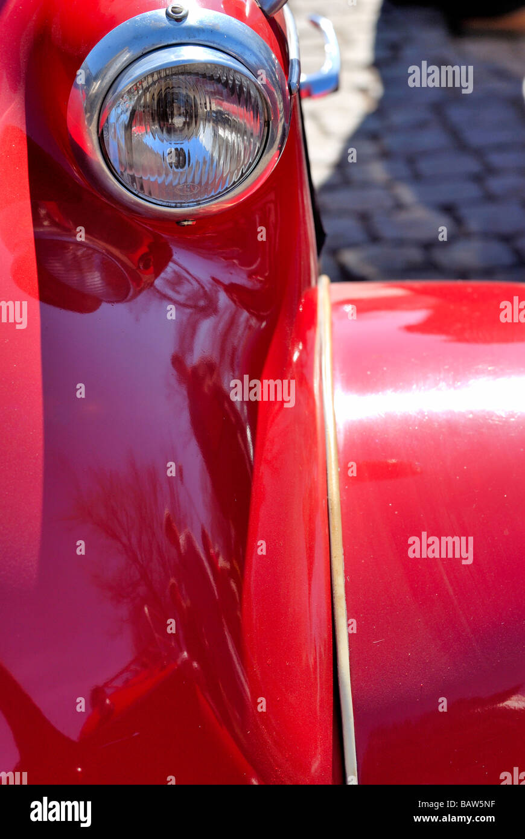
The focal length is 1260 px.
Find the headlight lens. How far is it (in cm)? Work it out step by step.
Pixel: (183, 125)
Edges: (105, 157), (262, 95)
Apparent size = √((262 - 105)² + (157 - 95)²) = 169 px
Actual size ≈ 16.4 cm
Distance from the camera = focal length · actual size / apparent size = 1260 · 16.4 / 169 = 122.3 cm
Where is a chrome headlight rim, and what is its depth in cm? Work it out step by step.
Pixel: (152, 42)
Edges: (68, 126), (283, 72)
Apparent size = √((283 - 68)² + (126 - 72)²) = 222 px
Actual size ≈ 21.6 cm
Distance from the camera = focal length · actual size / apparent size = 1260 · 21.6 / 222 = 122.6 cm
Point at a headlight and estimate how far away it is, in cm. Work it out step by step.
Pixel: (178, 112)
Edges: (71, 141), (286, 86)
Apparent size = √((286 - 71)² + (141 - 86)²) = 222 px
Actual size ≈ 21.6 cm
Distance from the camera = focal length · actual size / apparent size = 1260 · 21.6 / 222 = 122.6 cm
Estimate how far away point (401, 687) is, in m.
1.262
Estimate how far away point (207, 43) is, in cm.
121.1
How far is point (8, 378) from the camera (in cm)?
127.3
